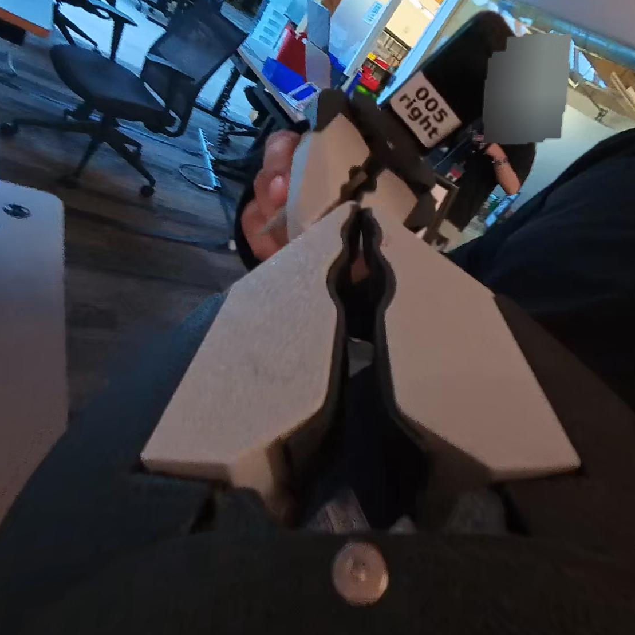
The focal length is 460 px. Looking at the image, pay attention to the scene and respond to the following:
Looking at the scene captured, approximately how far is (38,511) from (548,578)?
62 mm

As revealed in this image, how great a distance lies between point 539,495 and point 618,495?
0.034 ft

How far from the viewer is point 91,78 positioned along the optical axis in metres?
2.055

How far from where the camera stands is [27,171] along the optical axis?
2102mm

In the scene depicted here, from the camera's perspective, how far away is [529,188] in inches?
138.08

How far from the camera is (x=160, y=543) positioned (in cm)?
6.3

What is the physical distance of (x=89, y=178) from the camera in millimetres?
2324

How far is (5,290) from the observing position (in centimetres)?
63.6

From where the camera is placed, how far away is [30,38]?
3151 mm

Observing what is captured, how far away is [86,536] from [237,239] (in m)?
0.251

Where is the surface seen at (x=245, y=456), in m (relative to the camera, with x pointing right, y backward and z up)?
(-0.010, -0.070, -0.018)

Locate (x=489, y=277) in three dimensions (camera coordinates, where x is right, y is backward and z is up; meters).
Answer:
(0.138, -0.353, 0.035)

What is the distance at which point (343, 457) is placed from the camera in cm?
33.2

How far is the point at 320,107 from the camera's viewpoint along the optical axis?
0.207 m

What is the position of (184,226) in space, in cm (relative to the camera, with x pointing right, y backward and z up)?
(-69.3, -248.0, 51.4)
